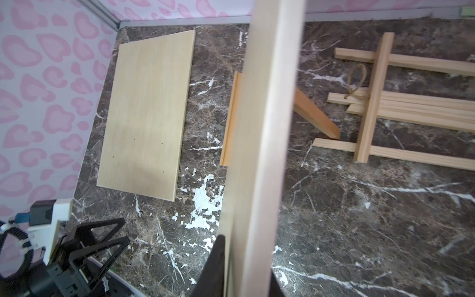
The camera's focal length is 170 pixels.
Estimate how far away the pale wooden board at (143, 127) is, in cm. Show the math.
True span ≈ 44.8 cm
Edge pixels: (135, 193), (156, 37)
Span in the image = √((156 - 135)² + (193 - 37)²) = 157 px
Distance from the camera = focal length · true span / span in the image = 170 · 44.8 / 157 = 48.5 cm
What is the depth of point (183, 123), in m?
0.453
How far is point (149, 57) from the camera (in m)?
0.518
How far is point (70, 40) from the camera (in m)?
0.541
